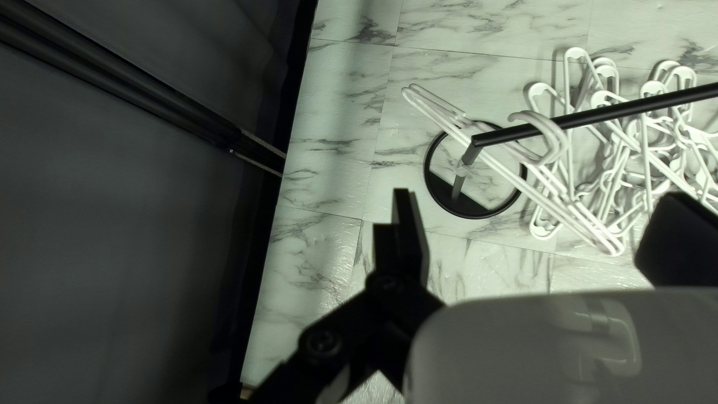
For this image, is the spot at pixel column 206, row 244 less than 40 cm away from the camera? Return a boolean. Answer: False
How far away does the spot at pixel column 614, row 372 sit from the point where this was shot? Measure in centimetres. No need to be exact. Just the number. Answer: 7
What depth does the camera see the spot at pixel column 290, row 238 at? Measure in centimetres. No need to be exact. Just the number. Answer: 71
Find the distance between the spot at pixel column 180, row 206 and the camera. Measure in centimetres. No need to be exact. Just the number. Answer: 65
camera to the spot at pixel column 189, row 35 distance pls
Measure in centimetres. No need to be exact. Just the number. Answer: 60
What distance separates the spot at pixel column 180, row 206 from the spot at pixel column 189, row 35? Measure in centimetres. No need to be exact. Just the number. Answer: 26
